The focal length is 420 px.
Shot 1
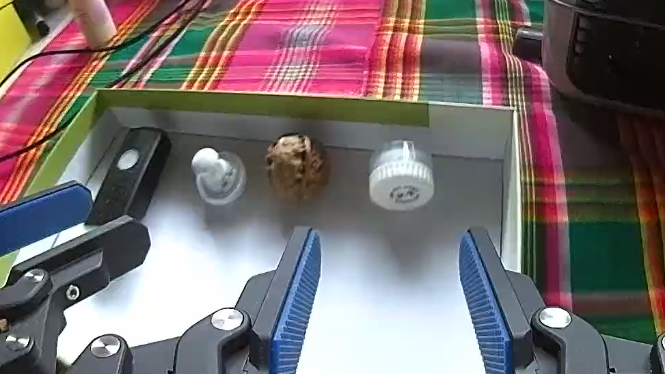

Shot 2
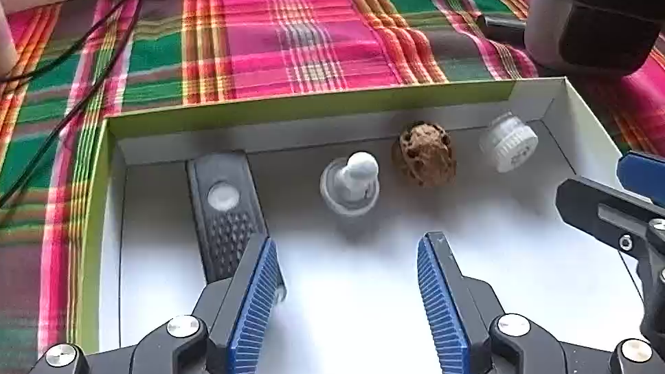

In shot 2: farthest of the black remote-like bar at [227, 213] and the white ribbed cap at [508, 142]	The white ribbed cap.
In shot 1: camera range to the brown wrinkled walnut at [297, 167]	6.9 inches.
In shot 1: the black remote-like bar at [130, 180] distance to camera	7.1 inches.
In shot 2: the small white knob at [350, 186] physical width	1.0 inches.
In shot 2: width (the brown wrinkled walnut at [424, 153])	1.2 inches.
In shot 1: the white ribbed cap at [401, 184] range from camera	6.5 inches.
